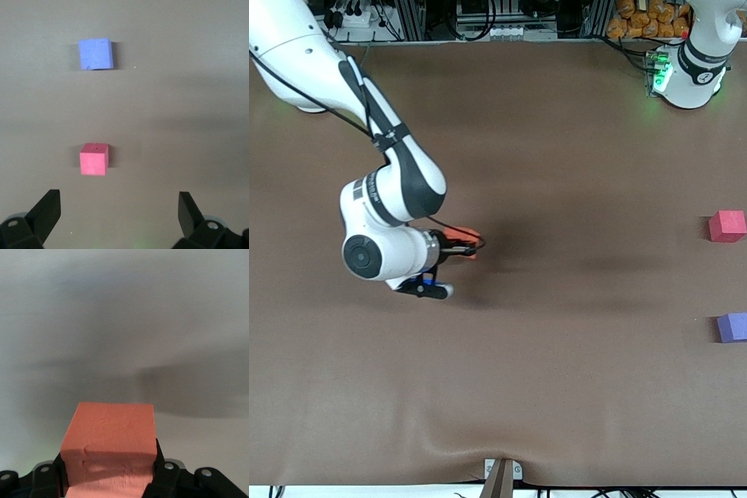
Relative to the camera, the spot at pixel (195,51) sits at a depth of 0.454 metres.
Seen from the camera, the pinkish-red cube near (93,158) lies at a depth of 0.485 metres.
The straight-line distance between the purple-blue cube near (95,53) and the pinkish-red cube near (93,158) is 0.240 metres.
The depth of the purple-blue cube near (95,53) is 0.415 metres.
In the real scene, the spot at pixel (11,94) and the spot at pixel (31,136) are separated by 0.115 metres, point to point.
